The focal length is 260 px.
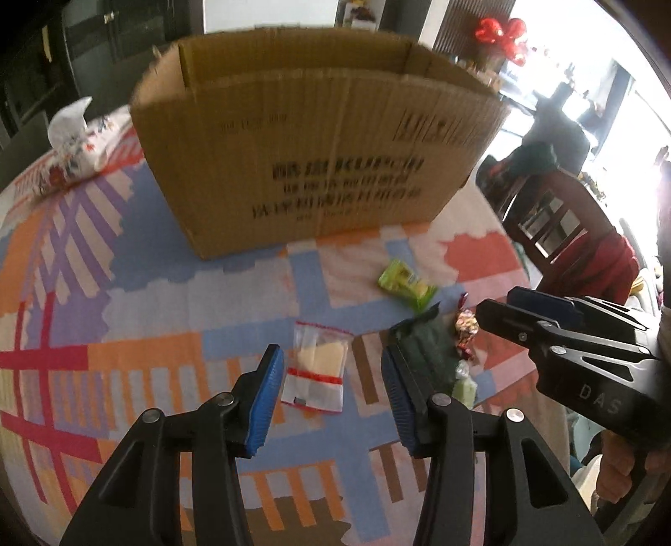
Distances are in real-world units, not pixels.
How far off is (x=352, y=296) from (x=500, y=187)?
41.9 centimetres

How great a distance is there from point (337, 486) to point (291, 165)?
0.212 metres

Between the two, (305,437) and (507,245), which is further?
(507,245)

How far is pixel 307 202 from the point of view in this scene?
6.65 inches

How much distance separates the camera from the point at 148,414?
0.061 m

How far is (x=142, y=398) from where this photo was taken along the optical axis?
14.5cm

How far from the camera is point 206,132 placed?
9.3 centimetres

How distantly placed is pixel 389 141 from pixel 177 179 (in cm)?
12.1

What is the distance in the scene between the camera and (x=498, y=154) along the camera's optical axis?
168.8 cm

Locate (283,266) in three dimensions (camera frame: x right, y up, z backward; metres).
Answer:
(-0.039, 0.015, -0.207)

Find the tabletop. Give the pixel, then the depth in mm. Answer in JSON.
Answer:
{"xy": [139, 303], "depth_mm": 175}

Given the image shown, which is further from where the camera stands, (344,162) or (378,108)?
(344,162)

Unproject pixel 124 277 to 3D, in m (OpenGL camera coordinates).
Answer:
(-0.192, 0.007, -0.181)

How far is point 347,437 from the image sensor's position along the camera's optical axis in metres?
0.159

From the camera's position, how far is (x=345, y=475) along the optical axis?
0.482 ft

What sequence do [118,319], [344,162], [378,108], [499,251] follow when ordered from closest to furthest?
[378,108], [344,162], [118,319], [499,251]

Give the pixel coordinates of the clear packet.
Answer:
(317,372)

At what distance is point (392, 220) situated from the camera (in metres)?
0.226

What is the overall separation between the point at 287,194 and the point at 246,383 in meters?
0.116
